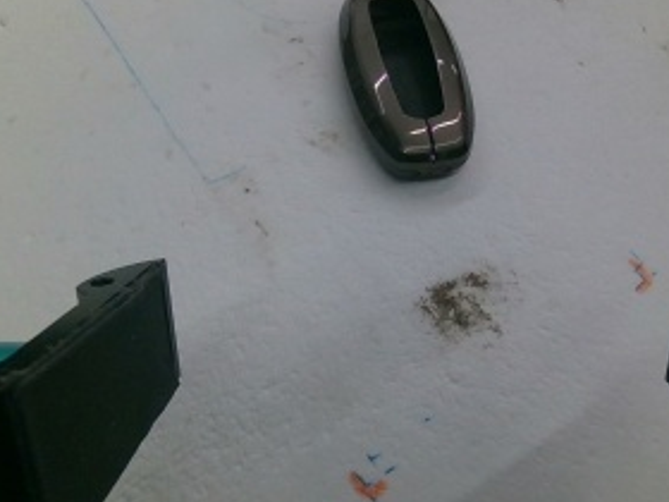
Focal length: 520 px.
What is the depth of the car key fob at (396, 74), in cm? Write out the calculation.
Physical size ~ 3.7 cm
Edge pixels: (353, 87), (456, 57)
Size in pixels = sqrt((456 - 353)**2 + (87 - 57)**2) = 107 px
Distance from the camera = focal length * physical size / size in pixels = 520 * 3.7 / 107 = 18.0 cm
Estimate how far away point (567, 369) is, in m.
0.139
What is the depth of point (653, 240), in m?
0.161
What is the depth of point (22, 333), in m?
0.142
